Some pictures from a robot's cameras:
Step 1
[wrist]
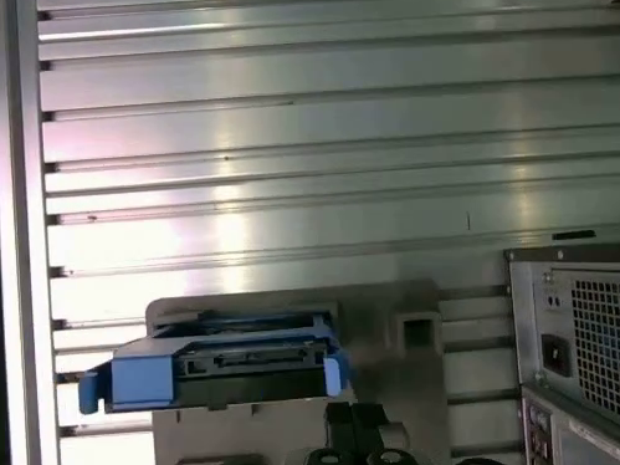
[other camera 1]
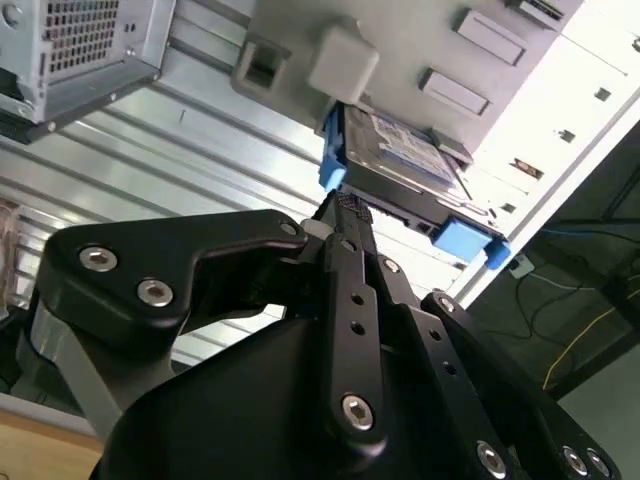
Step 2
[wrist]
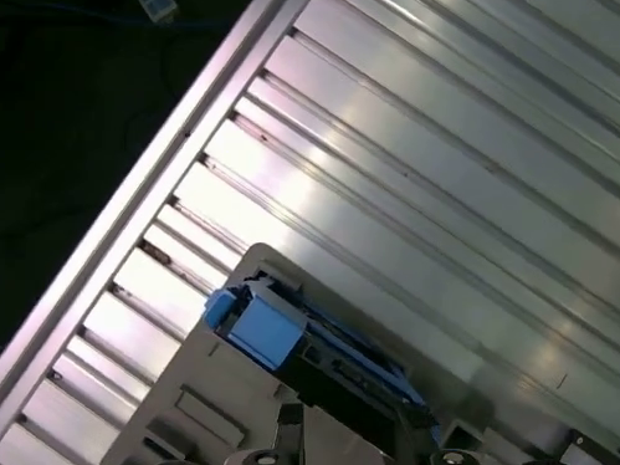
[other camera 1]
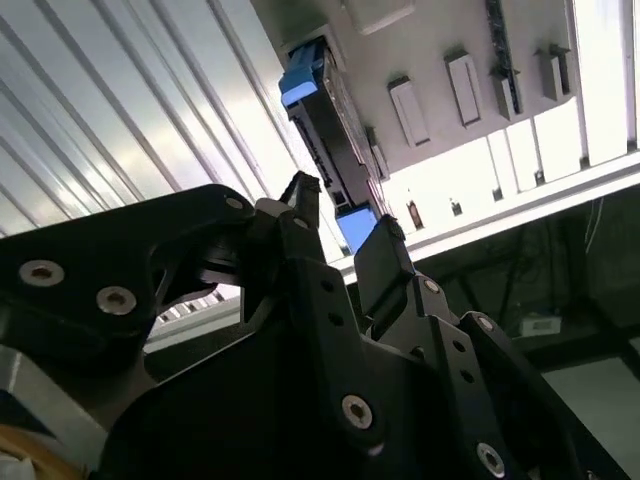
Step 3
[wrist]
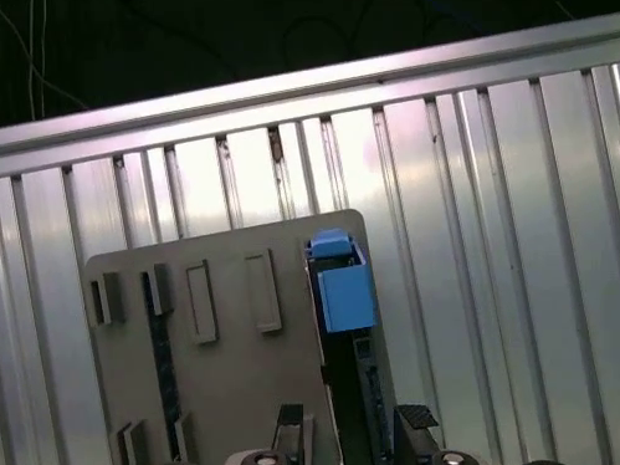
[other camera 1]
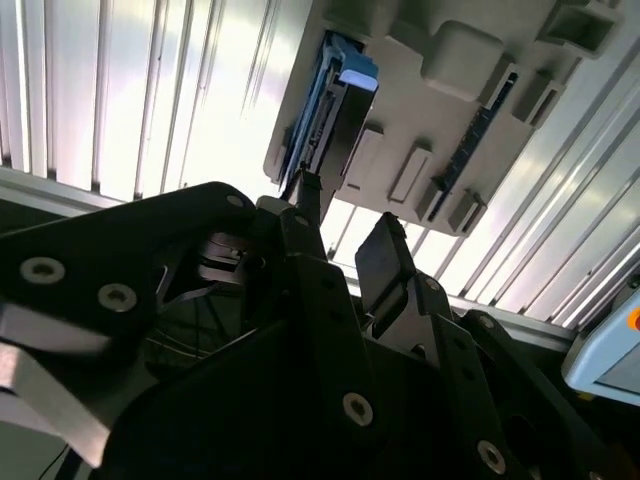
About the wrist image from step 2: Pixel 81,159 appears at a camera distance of 1.224 metres.
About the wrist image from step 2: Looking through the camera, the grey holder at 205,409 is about 0.349 metres away.
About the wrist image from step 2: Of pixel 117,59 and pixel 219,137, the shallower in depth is pixel 219,137.
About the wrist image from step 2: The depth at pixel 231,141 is 0.377 metres.
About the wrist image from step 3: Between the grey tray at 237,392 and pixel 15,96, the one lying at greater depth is pixel 15,96.
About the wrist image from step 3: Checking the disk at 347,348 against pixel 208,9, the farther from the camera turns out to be pixel 208,9.
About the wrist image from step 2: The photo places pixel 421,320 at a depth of 0.363 metres.
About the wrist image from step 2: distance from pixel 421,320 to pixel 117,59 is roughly 1.145 metres
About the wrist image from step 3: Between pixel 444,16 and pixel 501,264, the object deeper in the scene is pixel 444,16.
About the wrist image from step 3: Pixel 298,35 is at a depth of 1.209 metres.
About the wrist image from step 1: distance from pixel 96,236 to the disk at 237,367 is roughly 0.213 metres
